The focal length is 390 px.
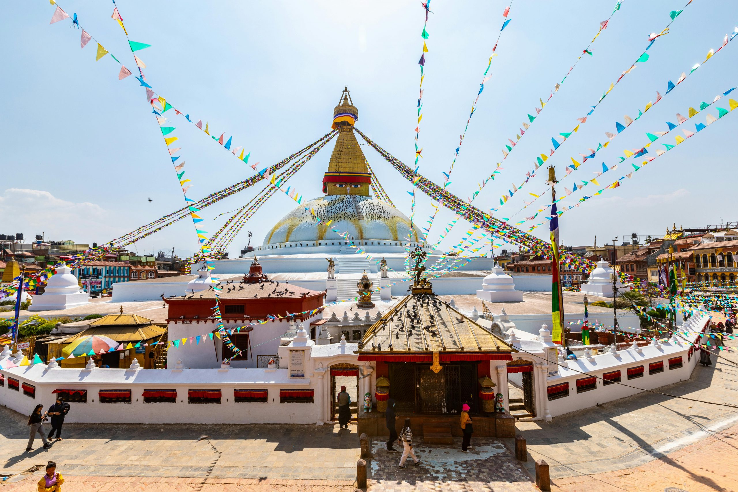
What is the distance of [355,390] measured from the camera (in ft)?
32.9

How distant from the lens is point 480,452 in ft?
21.6

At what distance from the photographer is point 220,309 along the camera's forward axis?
35.8ft

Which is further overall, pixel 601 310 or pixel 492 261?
pixel 492 261

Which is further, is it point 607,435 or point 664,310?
point 664,310

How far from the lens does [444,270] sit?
26266mm

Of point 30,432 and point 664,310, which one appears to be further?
point 664,310

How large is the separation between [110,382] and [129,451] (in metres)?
1.99

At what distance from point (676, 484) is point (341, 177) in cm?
3064

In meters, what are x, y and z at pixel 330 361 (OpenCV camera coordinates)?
(-0.81, 2.45, 8.23)

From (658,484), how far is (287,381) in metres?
6.53

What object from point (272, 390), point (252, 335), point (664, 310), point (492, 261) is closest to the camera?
point (272, 390)

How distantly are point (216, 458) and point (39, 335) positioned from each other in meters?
13.7

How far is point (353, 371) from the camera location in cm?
818

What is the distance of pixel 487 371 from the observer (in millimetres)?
7500

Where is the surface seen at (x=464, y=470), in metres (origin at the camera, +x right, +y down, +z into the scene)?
(1.47, 3.48, 6.03)

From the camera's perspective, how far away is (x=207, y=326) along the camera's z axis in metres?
10.8

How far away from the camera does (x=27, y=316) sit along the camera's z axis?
18281 mm

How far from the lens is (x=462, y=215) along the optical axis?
20234mm

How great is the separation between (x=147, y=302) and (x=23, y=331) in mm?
7225

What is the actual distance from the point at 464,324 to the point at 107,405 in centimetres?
779

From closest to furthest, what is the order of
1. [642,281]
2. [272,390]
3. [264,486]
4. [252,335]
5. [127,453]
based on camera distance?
[264,486] < [127,453] < [272,390] < [252,335] < [642,281]

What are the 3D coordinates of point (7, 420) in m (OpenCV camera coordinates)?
(-8.03, 3.88, 8.66)
